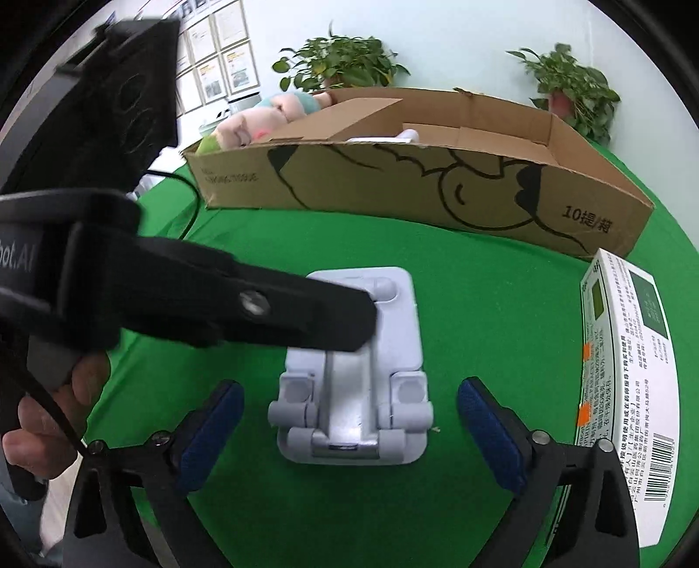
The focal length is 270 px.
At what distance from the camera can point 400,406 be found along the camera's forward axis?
0.101 meters

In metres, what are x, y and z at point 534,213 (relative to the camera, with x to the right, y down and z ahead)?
(0.127, -0.063, 0.144)

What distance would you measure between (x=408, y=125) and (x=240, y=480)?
53.2 centimetres

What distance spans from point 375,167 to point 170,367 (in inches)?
7.50

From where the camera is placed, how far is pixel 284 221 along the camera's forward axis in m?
0.213

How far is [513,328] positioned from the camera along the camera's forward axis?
0.126 m

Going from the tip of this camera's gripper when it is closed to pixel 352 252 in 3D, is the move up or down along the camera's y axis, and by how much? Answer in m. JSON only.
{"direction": "up", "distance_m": 0.072}

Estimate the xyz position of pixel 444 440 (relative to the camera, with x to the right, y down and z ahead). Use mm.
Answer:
(41, 58, 100)

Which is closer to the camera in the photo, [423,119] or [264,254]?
[264,254]

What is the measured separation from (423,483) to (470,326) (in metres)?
0.082

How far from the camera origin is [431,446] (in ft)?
0.327

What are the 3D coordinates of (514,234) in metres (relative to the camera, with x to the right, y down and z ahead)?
(0.120, -0.051, 0.163)

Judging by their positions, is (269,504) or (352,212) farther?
(352,212)

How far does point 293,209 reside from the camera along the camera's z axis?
22.4 centimetres

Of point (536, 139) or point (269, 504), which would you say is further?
point (536, 139)

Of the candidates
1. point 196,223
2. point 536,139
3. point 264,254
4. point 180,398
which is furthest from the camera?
point 536,139

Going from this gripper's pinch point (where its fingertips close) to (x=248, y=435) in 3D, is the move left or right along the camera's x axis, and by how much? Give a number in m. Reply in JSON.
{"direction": "left", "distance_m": 0.050}

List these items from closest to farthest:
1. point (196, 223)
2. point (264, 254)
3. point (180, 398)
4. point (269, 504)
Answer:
point (269, 504) → point (180, 398) → point (264, 254) → point (196, 223)

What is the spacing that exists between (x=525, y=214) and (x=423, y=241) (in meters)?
0.078

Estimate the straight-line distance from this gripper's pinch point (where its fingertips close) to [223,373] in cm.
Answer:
7.1

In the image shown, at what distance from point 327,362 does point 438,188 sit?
0.134m

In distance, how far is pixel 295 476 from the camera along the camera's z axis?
9.8cm

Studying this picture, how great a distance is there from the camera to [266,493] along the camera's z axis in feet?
0.306

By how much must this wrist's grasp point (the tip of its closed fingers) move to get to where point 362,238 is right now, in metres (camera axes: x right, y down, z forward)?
(0.008, -0.083, 0.055)

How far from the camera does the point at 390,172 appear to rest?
0.546 ft

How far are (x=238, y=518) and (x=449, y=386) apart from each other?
0.385 ft

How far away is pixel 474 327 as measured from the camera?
0.131 m
